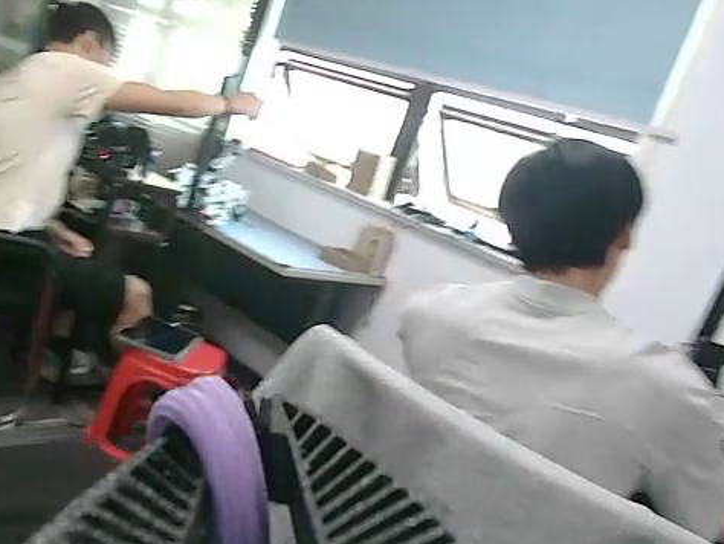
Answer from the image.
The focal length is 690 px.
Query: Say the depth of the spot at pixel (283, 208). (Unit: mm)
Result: 3298 millimeters.
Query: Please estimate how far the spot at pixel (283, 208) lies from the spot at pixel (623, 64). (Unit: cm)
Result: 160.1 centimeters.
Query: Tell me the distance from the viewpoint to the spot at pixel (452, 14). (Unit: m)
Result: 2.728 meters.
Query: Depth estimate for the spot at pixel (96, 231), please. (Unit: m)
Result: 2.223 meters.
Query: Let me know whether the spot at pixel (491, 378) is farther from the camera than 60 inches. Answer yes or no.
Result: No.
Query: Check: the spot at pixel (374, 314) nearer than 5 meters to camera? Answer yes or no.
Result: Yes.
